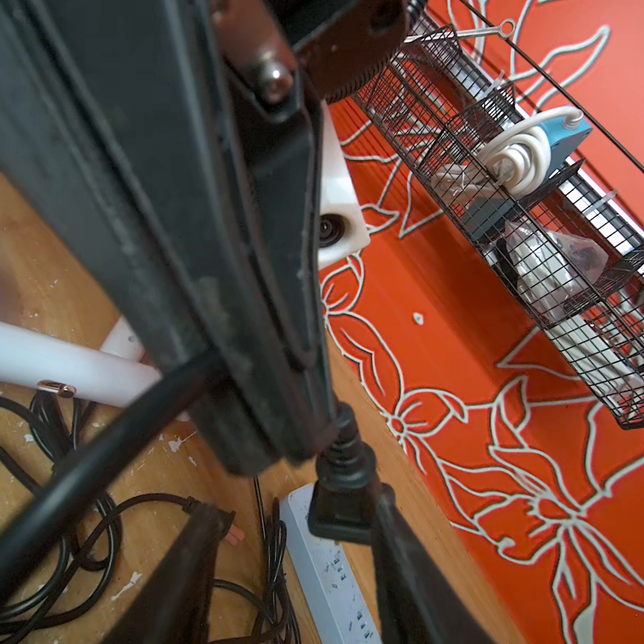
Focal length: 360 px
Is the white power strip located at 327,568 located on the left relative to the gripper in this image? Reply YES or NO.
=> NO
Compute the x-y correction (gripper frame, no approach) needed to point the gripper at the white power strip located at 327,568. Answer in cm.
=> right 2.6, then down 25.1
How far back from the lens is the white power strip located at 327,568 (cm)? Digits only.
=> 32.7
